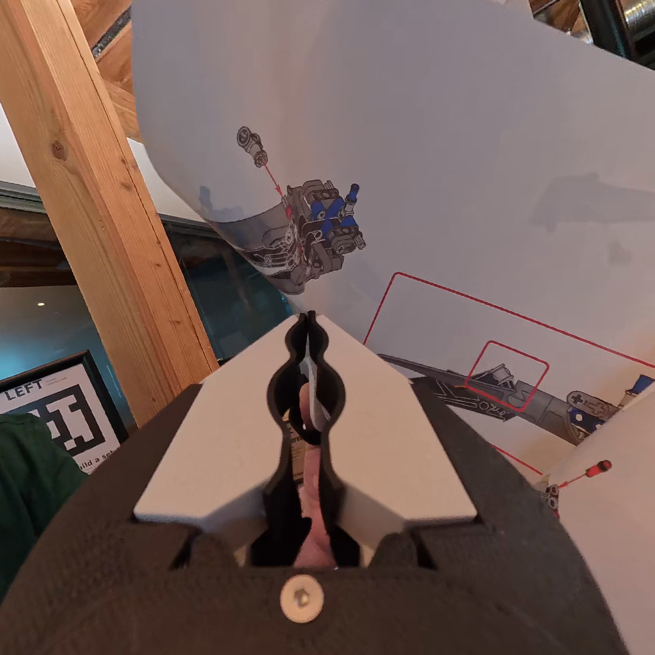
Roughly how far is the framed sign located at (54, 408) from the wooden post located at (63, 153) in the actual scene? 56.9 cm
Which of the booklet page located at (435, 129) and the framed sign located at (54, 408) is at the front, depth-wise? The booklet page
Tell me whether the wooden post located at (63, 153) is closer to the camera than point (610, 477). Nope
how far is it point (87, 351) to the booklet page located at (435, 129) 93.2 cm
